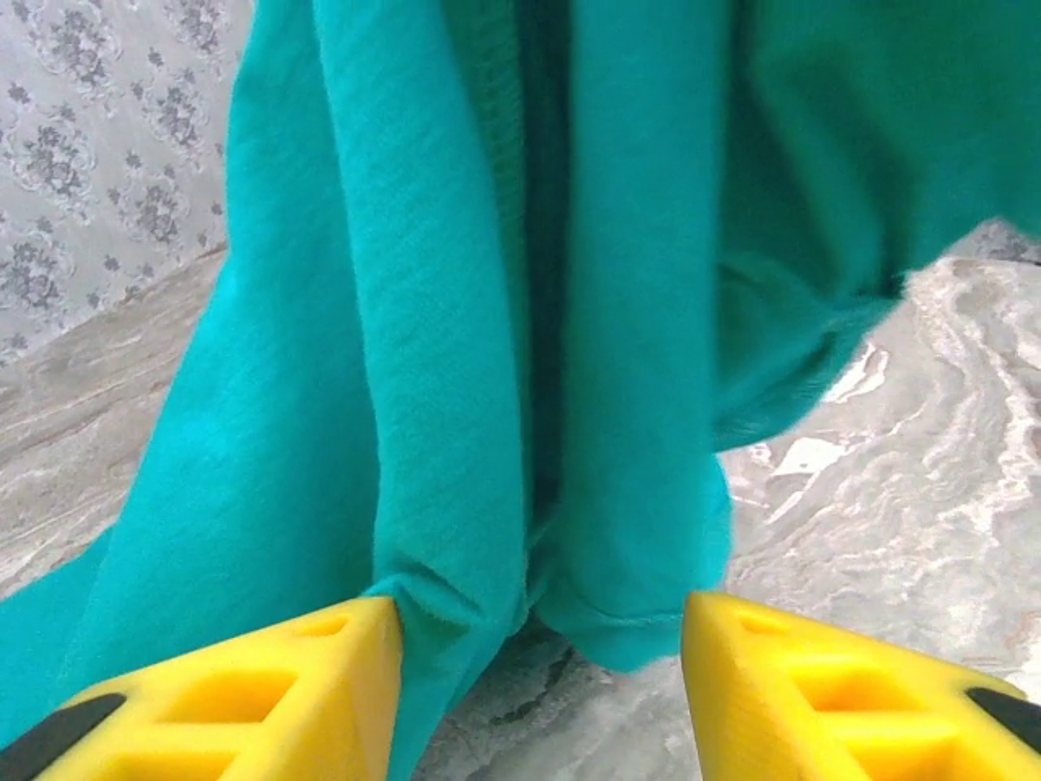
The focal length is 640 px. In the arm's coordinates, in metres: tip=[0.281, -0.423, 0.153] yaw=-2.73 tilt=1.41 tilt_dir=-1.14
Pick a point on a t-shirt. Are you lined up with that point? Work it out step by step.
T-shirt: at (620, 292)
Going straight down, the gripper lands at: (537, 631)
Gap right in the picture ≈ 0.015 m
Gap up in the picture ≈ 0.020 m
Picture right, in the arm's axes = (cos(yaw), sin(yaw)) = (cos(-2.73), sin(-2.73)) = (-0.916, -0.400)
Picture up, in the arm's axes = (-sin(yaw), cos(yaw)) = (0.400, -0.916)
Move = gap right * picture right + gap up * picture up = 0.015 * (-0.916, -0.400) + 0.020 * (0.400, -0.916) = (-0.006, -0.024) m
New position = tip + move = (0.281, -0.423) + (-0.006, -0.024) = (0.275, -0.447) m
Distance to move = sqrt((-0.006)^2 + (-0.024)^2) = 0.025 m
Lined up (within 0.02 m)? 0.025 >= 0.02, so no
